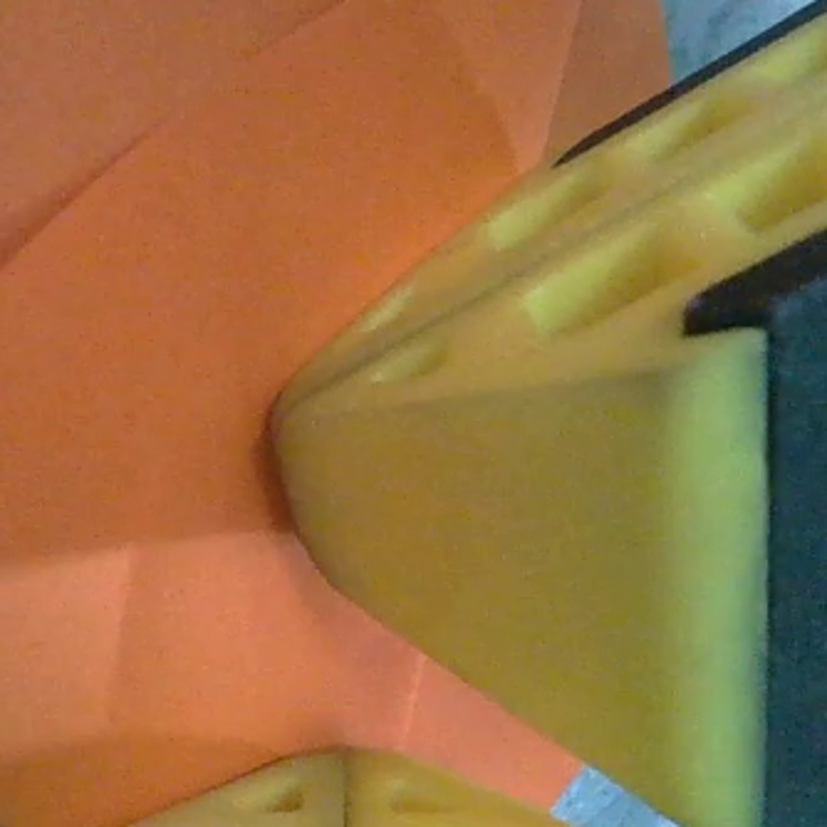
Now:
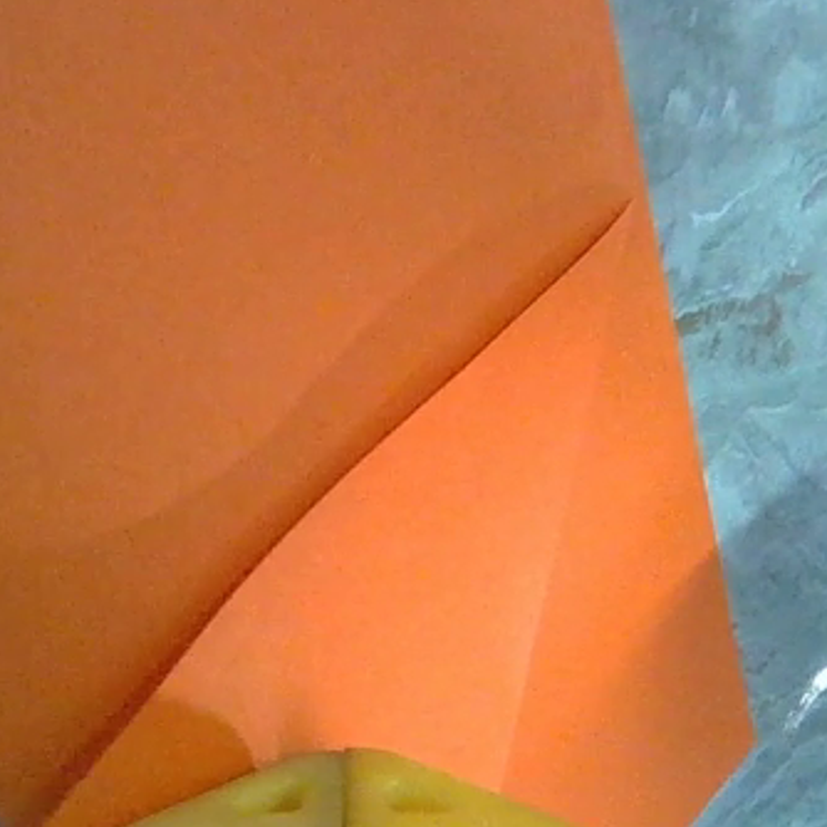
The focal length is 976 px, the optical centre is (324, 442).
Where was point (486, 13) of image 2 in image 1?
out of view
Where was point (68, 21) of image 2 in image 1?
out of view
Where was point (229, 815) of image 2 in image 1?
on the gripper
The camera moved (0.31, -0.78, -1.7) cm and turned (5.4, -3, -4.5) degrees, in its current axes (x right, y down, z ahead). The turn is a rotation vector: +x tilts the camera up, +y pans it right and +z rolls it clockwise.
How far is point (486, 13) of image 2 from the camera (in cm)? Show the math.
Same point in image 1: out of view, so can't triangulate
Depth ~ 9.9 cm
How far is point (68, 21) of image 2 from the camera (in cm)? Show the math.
Same point in image 1: out of view, so can't triangulate
Depth ~ 7.4 cm
